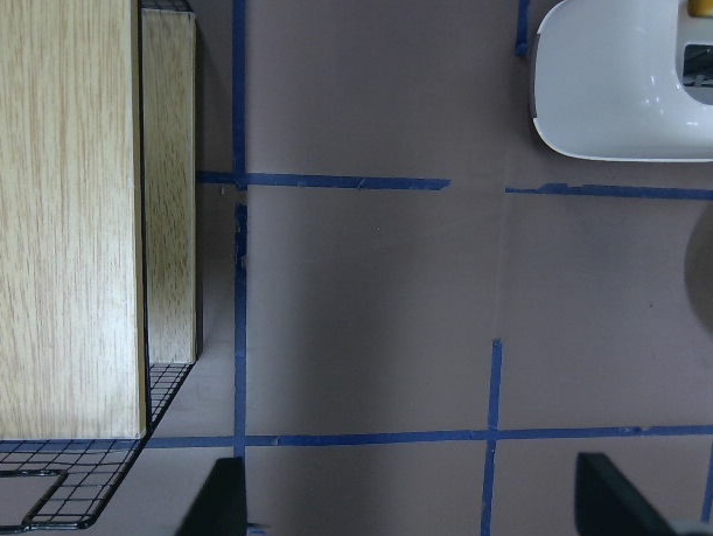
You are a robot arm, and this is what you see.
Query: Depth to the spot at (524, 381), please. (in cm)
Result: I'd estimate 51.8cm.
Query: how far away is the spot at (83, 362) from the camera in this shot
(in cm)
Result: I'd estimate 31.2cm.
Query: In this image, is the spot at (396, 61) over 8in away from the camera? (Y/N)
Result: Y
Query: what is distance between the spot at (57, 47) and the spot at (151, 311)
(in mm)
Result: I'd say 230mm.
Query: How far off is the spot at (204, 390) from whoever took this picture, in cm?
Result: Roughly 48.7cm from the viewpoint.
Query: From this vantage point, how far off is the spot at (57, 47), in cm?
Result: Roughly 29.0cm.
